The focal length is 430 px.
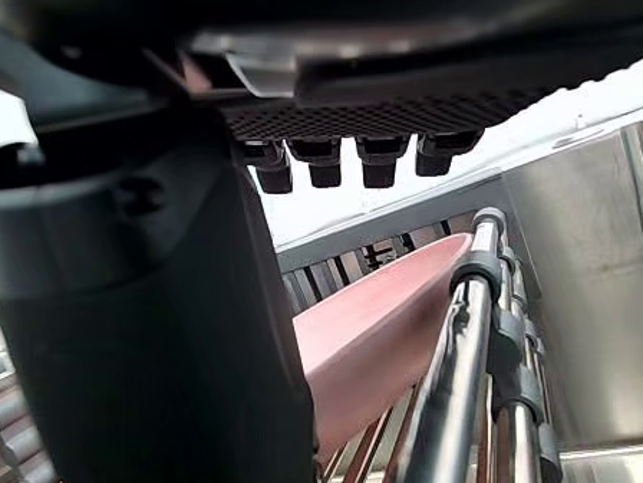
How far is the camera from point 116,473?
0.052 metres

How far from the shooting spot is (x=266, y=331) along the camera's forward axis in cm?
6.2

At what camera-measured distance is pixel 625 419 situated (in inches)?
11.92

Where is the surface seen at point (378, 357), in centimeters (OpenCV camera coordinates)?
(1.6, 3.3, 12.1)

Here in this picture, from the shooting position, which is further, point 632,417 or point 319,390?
point 632,417

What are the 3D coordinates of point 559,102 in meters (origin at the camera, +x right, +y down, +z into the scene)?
(0.197, -0.115, 0.356)

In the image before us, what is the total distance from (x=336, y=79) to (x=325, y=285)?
322mm

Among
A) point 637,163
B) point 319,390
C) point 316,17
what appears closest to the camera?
point 316,17

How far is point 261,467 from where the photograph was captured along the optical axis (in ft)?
0.195

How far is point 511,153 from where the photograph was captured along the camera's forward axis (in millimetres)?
373

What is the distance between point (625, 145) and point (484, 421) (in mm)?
254

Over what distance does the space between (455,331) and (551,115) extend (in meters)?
0.338

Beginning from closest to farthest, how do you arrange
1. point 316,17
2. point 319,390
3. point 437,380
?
point 316,17 → point 437,380 → point 319,390

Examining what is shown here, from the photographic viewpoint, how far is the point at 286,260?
1.273 feet

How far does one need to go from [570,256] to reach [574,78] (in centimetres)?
27.8

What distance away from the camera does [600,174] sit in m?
0.280

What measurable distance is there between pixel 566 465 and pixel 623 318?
4.81 inches

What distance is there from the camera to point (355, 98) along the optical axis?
6.4 cm

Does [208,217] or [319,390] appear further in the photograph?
[319,390]

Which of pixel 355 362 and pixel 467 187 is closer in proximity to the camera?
pixel 355 362

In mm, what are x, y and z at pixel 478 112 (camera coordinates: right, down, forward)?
(26, -21, 72)

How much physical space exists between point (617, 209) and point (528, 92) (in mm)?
270

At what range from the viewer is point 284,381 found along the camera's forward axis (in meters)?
0.065
